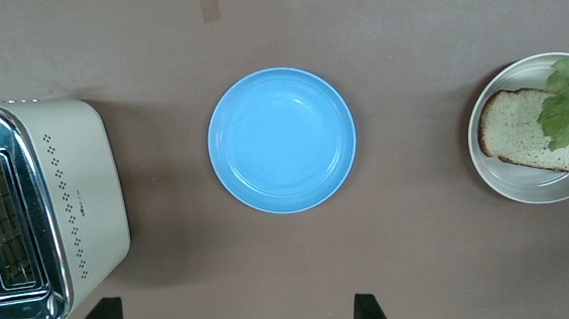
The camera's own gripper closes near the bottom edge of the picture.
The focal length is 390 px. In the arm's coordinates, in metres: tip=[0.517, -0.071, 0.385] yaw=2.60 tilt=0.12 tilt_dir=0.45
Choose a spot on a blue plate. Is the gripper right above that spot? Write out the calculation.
Blue plate: pixel (281, 141)
Going straight down, the gripper lands at: (276, 148)
Gap right in the image ≈ 0.007 m
Gap up in the image ≈ 0.010 m
Image right, in the arm's axes = (cos(yaw), sin(yaw)) = (cos(2.60), sin(2.60)) = (-0.857, 0.516)
Image up, in the arm's axes = (-sin(yaw), cos(yaw)) = (-0.516, -0.857)
Move = gap right × image right + gap up × image up = 0.007 × (-0.857, 0.516) + 0.010 × (-0.516, -0.857) = (-0.011, -0.005) m
Target = tip + move = (0.517, -0.071) + (-0.011, -0.005) = (0.506, -0.076) m
Length of the move = √((-0.011)² + (-0.005)²) = 0.012 m
Lined up (within 0.02 m)? 0.012 < 0.02, so yes
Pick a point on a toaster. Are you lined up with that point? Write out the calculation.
Toaster: pixel (31, 164)
Going straight down, the gripper lands at: (276, 148)
Gap right in the image ≈ -0.238 m
Gap up in the image ≈ 0.015 m, after correcting for the viewing angle (in raw pixels, the point is below the landing spot)
Image right, in the arm's axes = (cos(yaw), sin(yaw)) = (cos(2.60), sin(2.60)) = (-0.857, 0.516)
Image up, in the arm's axes = (-sin(yaw), cos(yaw)) = (-0.516, -0.857)
Move = gap right × image right + gap up × image up = -0.238 × (-0.857, 0.516) + 0.015 × (-0.516, -0.857) = (0.196, -0.136) m
Target = tip + move = (0.517, -0.071) + (0.196, -0.136) = (0.713, -0.207) m
Length of the move = √(0.196² + (-0.136)²) = 0.239 m
Lined up (within 0.02 m)? 0.239 ≥ 0.02, so no
